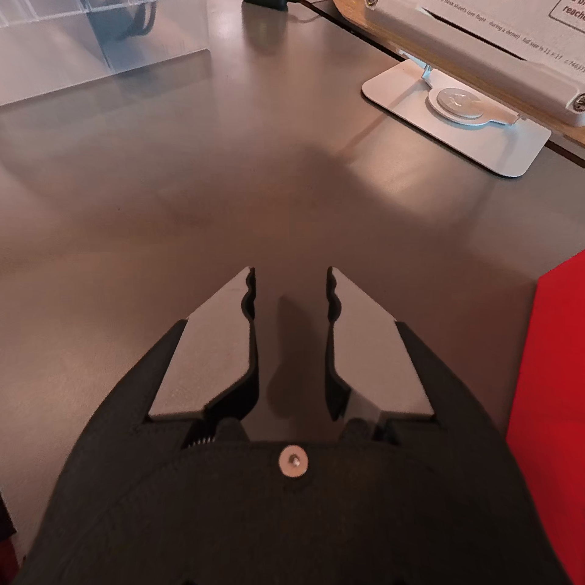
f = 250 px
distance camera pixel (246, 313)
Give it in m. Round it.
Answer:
0.10 m
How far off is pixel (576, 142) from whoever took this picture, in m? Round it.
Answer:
0.20 m
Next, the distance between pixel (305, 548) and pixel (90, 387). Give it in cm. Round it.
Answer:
16 cm
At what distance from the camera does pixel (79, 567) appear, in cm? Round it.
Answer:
4 cm
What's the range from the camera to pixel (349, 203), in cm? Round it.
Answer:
23 cm
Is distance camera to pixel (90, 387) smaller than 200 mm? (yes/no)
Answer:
Yes
